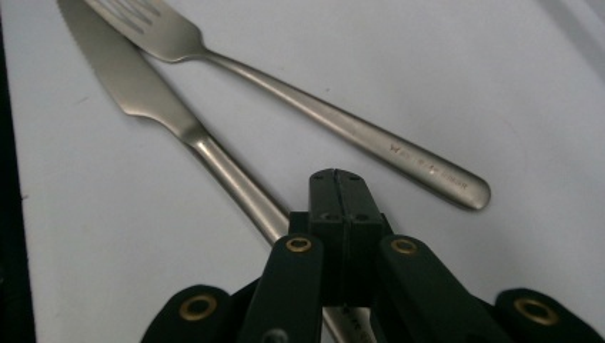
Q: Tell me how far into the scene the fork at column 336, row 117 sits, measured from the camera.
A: The fork at column 336, row 117 sits about 4.7 in away.
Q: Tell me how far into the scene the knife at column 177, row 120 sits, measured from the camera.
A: The knife at column 177, row 120 sits about 5.0 in away.
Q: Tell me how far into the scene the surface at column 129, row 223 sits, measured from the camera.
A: The surface at column 129, row 223 sits about 4.6 in away.
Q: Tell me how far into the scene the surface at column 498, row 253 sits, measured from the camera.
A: The surface at column 498, row 253 sits about 4.1 in away.
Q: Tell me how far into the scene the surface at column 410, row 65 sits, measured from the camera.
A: The surface at column 410, row 65 sits about 5.1 in away.
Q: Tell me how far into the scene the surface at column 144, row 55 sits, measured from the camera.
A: The surface at column 144, row 55 sits about 5.5 in away.
